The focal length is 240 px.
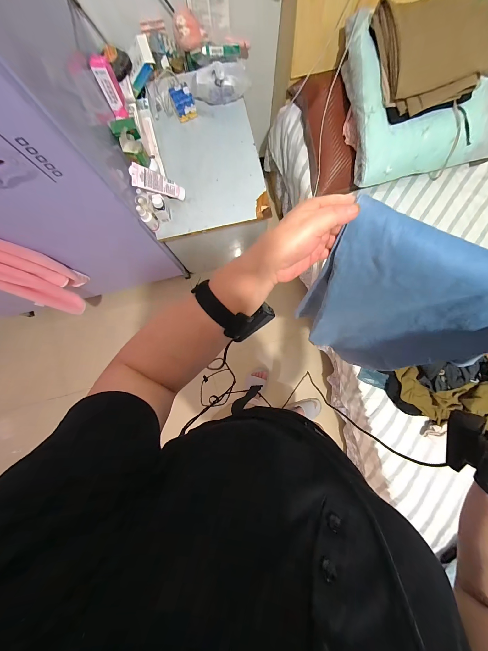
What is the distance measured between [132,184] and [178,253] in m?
0.45

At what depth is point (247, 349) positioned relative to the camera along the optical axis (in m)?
1.40

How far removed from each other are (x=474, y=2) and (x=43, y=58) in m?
1.06

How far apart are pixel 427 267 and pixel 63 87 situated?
0.92m

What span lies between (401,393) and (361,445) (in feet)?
1.13

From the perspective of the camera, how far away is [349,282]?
32.0cm

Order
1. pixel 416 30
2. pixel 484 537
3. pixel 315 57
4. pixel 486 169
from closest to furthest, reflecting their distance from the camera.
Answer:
1. pixel 484 537
2. pixel 416 30
3. pixel 315 57
4. pixel 486 169

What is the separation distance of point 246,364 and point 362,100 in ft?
3.86

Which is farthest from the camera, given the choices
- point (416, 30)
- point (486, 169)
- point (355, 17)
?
point (486, 169)

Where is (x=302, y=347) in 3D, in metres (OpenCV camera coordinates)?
(0.348, 0.136, 1.387)

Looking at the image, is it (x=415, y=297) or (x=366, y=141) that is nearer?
(x=415, y=297)

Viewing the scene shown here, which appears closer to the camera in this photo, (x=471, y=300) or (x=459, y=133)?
(x=471, y=300)

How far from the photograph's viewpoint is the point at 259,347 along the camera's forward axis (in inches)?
56.24

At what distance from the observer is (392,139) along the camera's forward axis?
0.75 m

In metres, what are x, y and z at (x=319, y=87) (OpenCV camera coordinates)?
(0.259, -0.792, 0.823)

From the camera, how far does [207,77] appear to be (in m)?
0.79

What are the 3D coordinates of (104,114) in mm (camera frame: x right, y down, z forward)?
(-425, -648, 798)

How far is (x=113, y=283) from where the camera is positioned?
117.5cm

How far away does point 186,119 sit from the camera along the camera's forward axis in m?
0.86

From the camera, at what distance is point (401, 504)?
0.81 m

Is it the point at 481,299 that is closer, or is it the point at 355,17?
the point at 481,299

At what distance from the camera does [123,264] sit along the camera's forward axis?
1.14 m

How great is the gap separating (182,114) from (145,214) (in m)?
0.39
